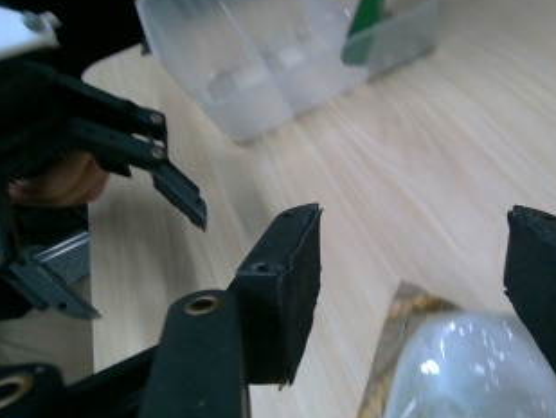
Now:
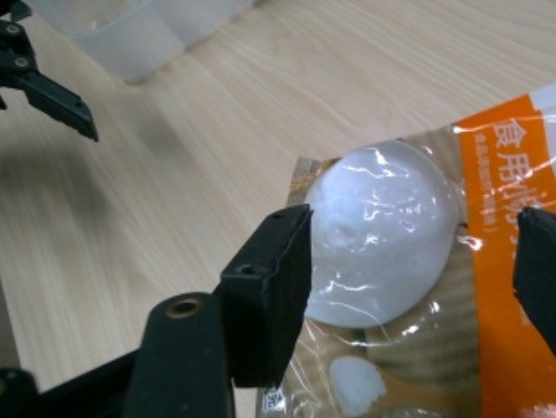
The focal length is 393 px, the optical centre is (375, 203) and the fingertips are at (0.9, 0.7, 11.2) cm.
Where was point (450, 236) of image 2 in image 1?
out of view
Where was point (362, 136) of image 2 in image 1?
[468, 264]
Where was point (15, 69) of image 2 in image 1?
[151, 160]
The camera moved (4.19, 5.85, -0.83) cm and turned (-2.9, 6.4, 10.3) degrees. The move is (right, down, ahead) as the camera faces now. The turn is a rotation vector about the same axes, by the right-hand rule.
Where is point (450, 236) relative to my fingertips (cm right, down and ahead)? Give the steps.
Match in image 1: out of view, so can't triangulate
Depth by eye ≈ 15.5 cm
Right of the camera = (x − centre x) × depth ÷ focal length = (450 − 375) × 15.5 ÷ 393 = 3.0 cm
Down from the camera = (y − centre y) × depth ÷ focal length = (236 − 203) × 15.5 ÷ 393 = 1.3 cm
Offset = (right, down, depth) − fingertips = (3.0, 1.3, 15.5) − (0.9, 0.7, 11.2) = (2.1, 0.6, 4.3) cm
Between the fingers? no
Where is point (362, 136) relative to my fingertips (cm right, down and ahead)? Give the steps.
Match in image 1: (468, 264)
Lens distortion: small
With the camera's turn undone = (468, 264) rotated by (2.9, -6.4, -10.3) degrees = (430, 230)
Shift in y = 230 − 136 = 94 px
Pixels from centre = 230 − 203 = 27 px
Depth = (focal length × move down − pixels from centre × move ahead) ÷ shift = (393 × 5.85 − 27 × (-0.83)) ÷ 94 = (2299.05 − (-22.41)) ÷ 94 = 2321.46 ÷ 94 = 24.7 cm
Right of the camera = (x − centre x) × depth ÷ focal length = (362 − 375) × 24.7 ÷ 393 = -0.8 cm
Down from the camera = (y − centre y) × depth ÷ focal length = (136 − 203) × 24.7 ÷ 393 = -4.2 cm
Offset = (right, down, depth) − fingertips = (-0.8, -4.2, 24.7) − (0.9, 0.7, 11.2) = (-1.7, -4.9, 13.5) cm
Between the fingers? no
